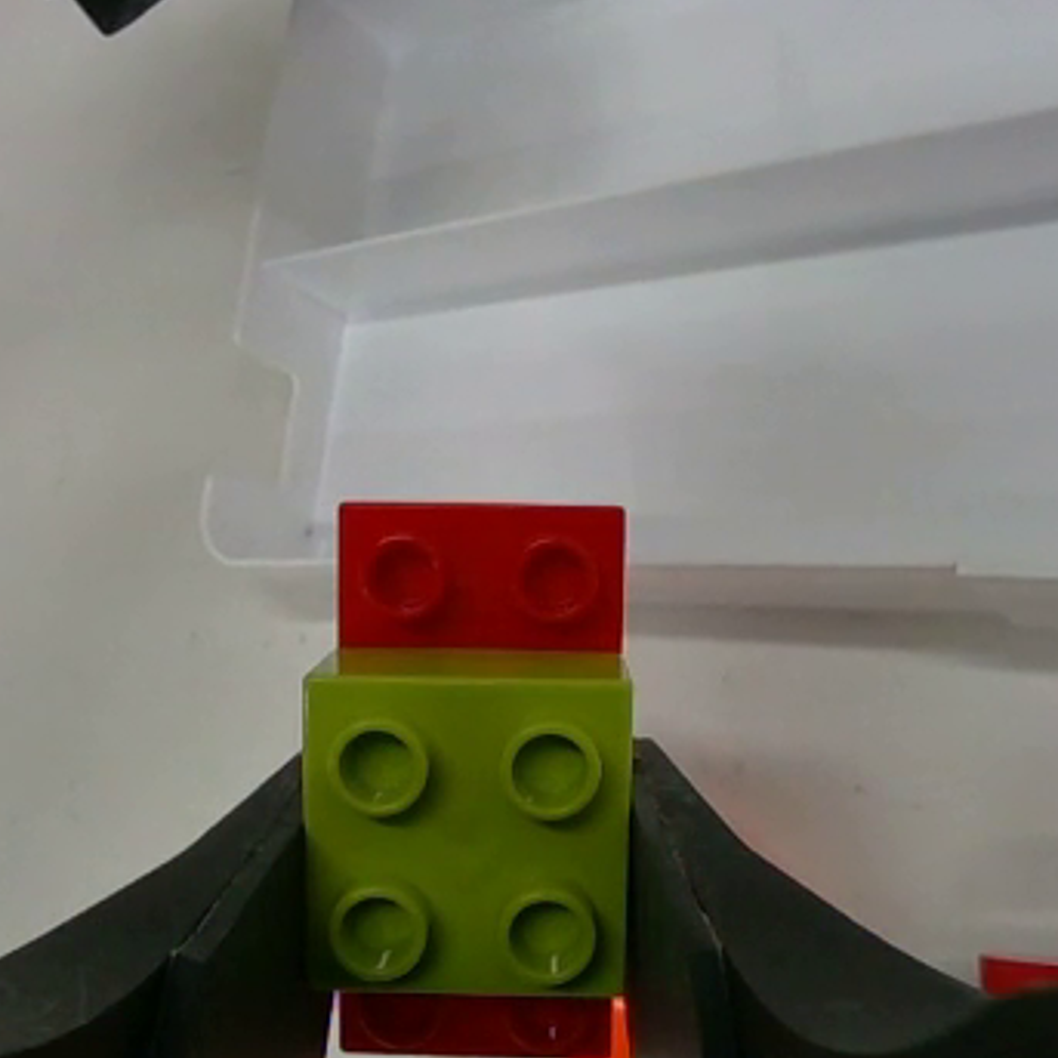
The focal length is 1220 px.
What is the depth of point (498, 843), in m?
0.12
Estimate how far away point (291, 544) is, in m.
0.32
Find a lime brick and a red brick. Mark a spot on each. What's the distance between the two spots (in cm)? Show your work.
Lime brick: pixel (467, 883), depth ≈ 11.7 cm
Red brick: pixel (479, 581), depth ≈ 13.1 cm
Offset across the image ≈ 2.9 cm
Depth offset = 13.1 − 11.7 = 1.4 cm
Total distance = √(offset across the image² + depth offset²) = √(2.9² + 1.4²) = 3.2 cm
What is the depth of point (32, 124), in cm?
45.7
